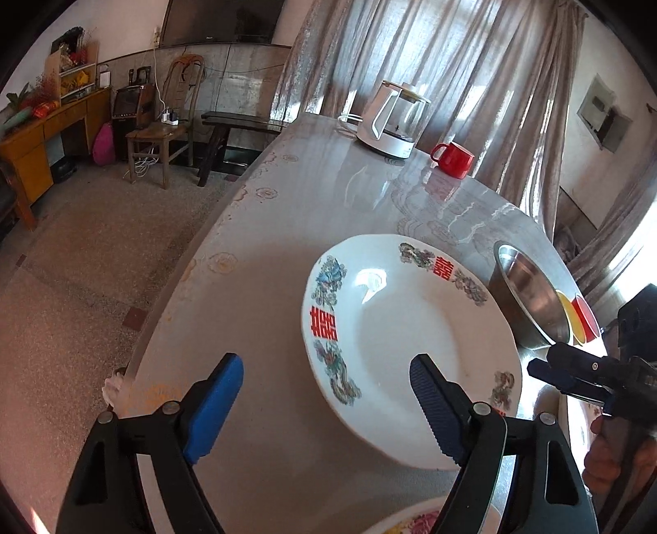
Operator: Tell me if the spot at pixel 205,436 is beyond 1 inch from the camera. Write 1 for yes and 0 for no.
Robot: 1
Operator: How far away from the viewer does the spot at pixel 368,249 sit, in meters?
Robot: 0.207
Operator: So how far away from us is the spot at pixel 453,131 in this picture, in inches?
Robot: 53.8
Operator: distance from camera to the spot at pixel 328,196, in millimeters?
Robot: 305
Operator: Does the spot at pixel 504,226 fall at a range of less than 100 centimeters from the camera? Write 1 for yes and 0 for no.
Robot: 1
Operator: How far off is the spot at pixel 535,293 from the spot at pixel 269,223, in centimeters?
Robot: 37.5
